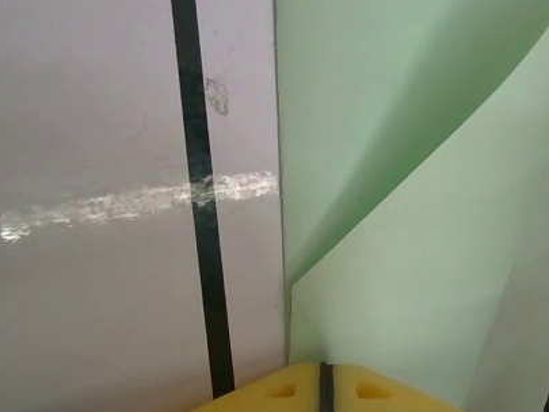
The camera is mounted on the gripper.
> How much farther from the camera is the point at 298,98 than the point at 34,266? Round it.
By about 1 inch.
> Which of these is closer to the viewer: the white gridded table at 52,71 or the point at 389,340?
The white gridded table at 52,71 is nearer.
> How far away does the point at 308,369 sit from the point where this was shot? Round it.
The camera is 3 inches from the point at 308,369.
> Find the depth of the point at 160,293. Round it.
3 inches from the camera.
> How far does the point at 176,109 sit from the point at 308,369? Round it.
The distance is about 2 inches.
> What's the depth to the point at 176,109? Round it.
Approximately 3 inches.
